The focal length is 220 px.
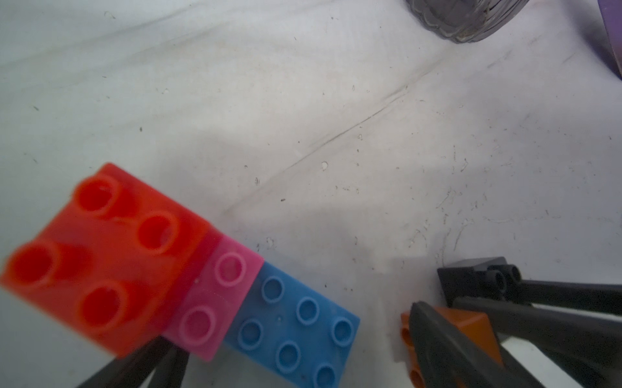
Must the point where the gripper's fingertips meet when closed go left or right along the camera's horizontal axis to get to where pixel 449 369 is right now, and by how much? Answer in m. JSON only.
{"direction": "right", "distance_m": 0.050}

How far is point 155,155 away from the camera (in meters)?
0.12

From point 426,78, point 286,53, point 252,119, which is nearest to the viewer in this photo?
point 252,119

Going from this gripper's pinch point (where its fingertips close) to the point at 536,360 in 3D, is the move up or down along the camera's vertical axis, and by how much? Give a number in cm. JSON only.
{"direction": "down", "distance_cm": 4.0}

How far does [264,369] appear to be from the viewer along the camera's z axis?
98 millimetres

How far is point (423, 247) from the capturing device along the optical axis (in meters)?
0.13

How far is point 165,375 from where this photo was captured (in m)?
0.08

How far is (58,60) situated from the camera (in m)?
0.12

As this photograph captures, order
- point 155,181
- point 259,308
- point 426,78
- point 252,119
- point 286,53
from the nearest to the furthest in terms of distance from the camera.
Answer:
point 259,308
point 155,181
point 252,119
point 286,53
point 426,78

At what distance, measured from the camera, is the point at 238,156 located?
12.4 centimetres

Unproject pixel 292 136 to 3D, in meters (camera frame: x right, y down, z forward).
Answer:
(-0.008, -0.032, 0.135)

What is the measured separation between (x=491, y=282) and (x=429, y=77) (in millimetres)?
145

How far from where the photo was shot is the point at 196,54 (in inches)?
5.47

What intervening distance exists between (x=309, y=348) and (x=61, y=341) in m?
0.10

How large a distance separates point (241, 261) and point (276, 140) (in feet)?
0.27

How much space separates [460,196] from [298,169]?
0.11 meters

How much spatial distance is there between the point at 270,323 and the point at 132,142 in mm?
111

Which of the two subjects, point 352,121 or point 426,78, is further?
point 426,78

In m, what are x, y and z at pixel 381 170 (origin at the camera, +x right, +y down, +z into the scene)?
(0.049, -0.013, 0.140)

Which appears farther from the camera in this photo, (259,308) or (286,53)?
(286,53)

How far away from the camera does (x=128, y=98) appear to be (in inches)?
4.81

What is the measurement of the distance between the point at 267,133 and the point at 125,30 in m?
0.11

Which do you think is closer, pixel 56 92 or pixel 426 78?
pixel 56 92

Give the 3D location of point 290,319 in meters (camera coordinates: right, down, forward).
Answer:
(-0.006, 0.047, 0.085)

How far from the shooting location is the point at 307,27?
16.5cm

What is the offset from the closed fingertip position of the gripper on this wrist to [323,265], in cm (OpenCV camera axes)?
(0.9, -1.3, 2.1)

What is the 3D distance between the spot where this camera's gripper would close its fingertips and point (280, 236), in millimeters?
37
